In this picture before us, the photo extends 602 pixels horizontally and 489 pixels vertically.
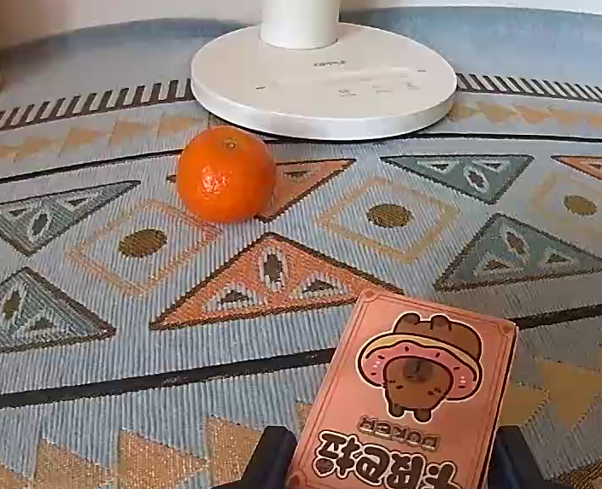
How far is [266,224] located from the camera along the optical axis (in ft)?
0.680

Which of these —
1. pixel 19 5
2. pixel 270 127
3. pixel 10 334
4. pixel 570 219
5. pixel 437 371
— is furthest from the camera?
pixel 19 5

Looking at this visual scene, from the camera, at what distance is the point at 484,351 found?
0.113 m

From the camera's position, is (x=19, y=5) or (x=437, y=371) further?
(x=19, y=5)

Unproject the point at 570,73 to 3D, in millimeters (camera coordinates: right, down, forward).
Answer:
(211, -145, 370)

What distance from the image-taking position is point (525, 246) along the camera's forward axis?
0.667 ft

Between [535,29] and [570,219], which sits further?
[535,29]

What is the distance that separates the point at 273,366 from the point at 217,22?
11.75 inches

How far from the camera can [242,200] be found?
19.4cm

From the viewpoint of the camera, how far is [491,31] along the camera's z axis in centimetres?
38.7

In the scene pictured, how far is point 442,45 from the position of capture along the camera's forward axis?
0.373 meters

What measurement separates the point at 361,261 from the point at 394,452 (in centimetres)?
9.9

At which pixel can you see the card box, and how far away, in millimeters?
[406, 418], 106 millimeters

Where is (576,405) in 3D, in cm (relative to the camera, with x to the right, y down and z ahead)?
(8.7, 5.1, 14.5)

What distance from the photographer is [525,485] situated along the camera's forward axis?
8.3 centimetres

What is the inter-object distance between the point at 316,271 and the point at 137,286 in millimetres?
64

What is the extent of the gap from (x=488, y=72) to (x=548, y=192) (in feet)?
0.500

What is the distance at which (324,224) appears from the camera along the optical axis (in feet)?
0.685
